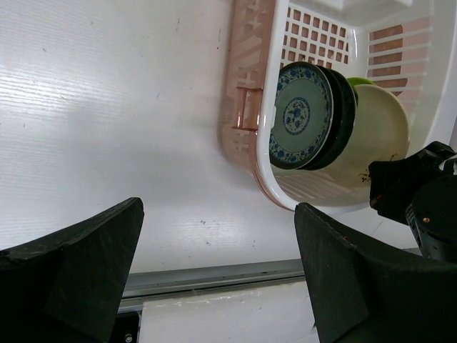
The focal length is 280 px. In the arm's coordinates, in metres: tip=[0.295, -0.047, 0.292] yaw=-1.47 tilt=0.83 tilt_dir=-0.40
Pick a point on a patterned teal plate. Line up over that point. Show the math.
Patterned teal plate: at (300, 115)
Spot straight below the gripper: (132, 153)
Error right in the image ≈ 0.210 m
Error up in the image ≈ 0.055 m
Image right, in the arm's axes = (cos(yaw), sin(yaw)) = (cos(-1.47), sin(-1.47)) = (0.101, -0.995)
Image up, in the arm's axes = (-sin(yaw), cos(yaw)) = (0.995, 0.101)
Move = error right * image right + error up * image up = 0.210 * (0.101, -0.995) + 0.055 * (0.995, 0.101) = (0.076, -0.203) m
Goal = tip + move = (0.295, -0.047) + (0.076, -0.203) = (0.371, -0.250) m
Length of the move = sqrt(0.076^2 + (-0.203)^2) = 0.217 m
Lined up already (within 0.02 m)? 0.217 >= 0.02, so no
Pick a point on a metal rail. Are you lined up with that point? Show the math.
Metal rail: at (215, 274)
Spot straight below the gripper: (132, 153)
Error right in the image ≈ 0.134 m
Error up in the image ≈ -0.227 m
Image right, in the arm's axes = (cos(yaw), sin(yaw)) = (cos(-1.47), sin(-1.47)) = (0.101, -0.995)
Image up, in the arm's axes = (-sin(yaw), cos(yaw)) = (0.995, 0.101)
Move = error right * image right + error up * image up = 0.134 * (0.101, -0.995) + (-0.227) * (0.995, 0.101) = (-0.212, -0.156) m
Goal = tip + move = (0.295, -0.047) + (-0.212, -0.156) = (0.083, -0.203) m
Length of the move = sqrt((-0.212)^2 + (-0.156)^2) = 0.263 m
Lined up (within 0.02 m)? 0.263 >= 0.02, so no
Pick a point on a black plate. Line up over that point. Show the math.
Black plate: at (344, 107)
Spot straight below the gripper: (132, 153)
Error right in the image ≈ 0.236 m
Error up in the image ≈ 0.065 m
Image right, in the arm's axes = (cos(yaw), sin(yaw)) = (cos(-1.47), sin(-1.47)) = (0.101, -0.995)
Image up, in the arm's axes = (-sin(yaw), cos(yaw)) = (0.995, 0.101)
Move = error right * image right + error up * image up = 0.236 * (0.101, -0.995) + 0.065 * (0.995, 0.101) = (0.089, -0.228) m
Goal = tip + move = (0.295, -0.047) + (0.089, -0.228) = (0.384, -0.275) m
Length of the move = sqrt(0.089^2 + (-0.228)^2) = 0.245 m
Lined up already (within 0.02 m)? 0.245 >= 0.02, so no
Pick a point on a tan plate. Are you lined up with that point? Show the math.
Tan plate: at (378, 131)
Spot straight below the gripper: (132, 153)
Error right in the image ≈ 0.324 m
Error up in the image ≈ 0.034 m
Image right, in the arm's axes = (cos(yaw), sin(yaw)) = (cos(-1.47), sin(-1.47)) = (0.101, -0.995)
Image up, in the arm's axes = (-sin(yaw), cos(yaw)) = (0.995, 0.101)
Move = error right * image right + error up * image up = 0.324 * (0.101, -0.995) + 0.034 * (0.995, 0.101) = (0.067, -0.319) m
Goal = tip + move = (0.295, -0.047) + (0.067, -0.319) = (0.362, -0.366) m
Length of the move = sqrt(0.067^2 + (-0.319)^2) = 0.326 m
Lined up (within 0.02 m)? 0.326 >= 0.02, so no
